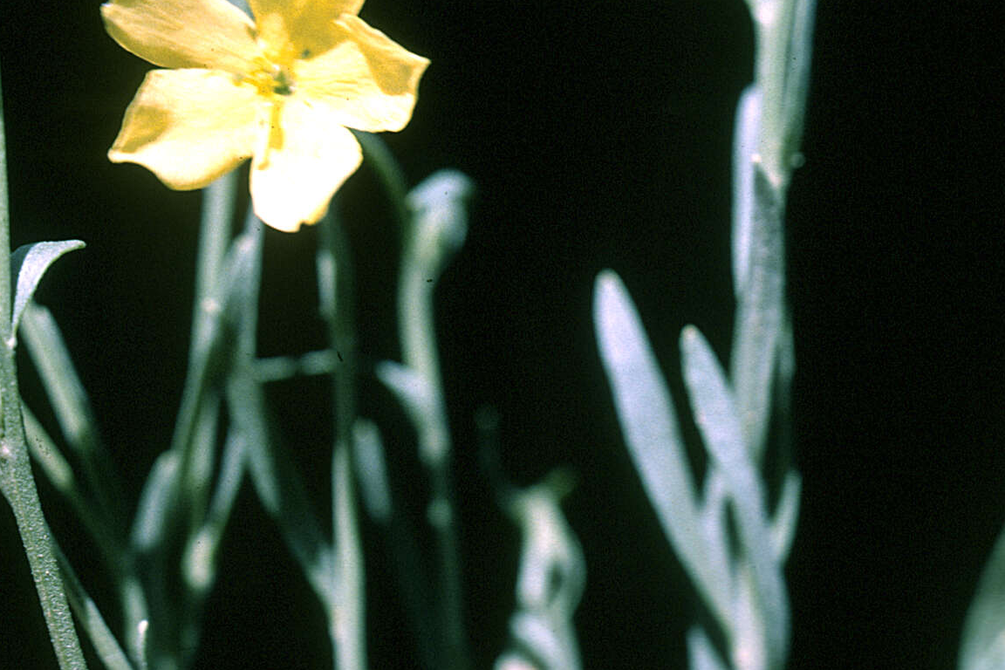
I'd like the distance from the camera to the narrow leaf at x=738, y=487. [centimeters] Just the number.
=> 12.1
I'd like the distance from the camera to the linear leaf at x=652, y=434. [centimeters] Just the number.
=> 12.6
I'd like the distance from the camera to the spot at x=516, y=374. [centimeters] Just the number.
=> 17.1
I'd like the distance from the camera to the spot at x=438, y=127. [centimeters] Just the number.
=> 16.6
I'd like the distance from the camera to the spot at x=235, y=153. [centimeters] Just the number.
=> 11.8
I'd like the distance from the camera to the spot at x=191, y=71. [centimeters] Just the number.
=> 11.8
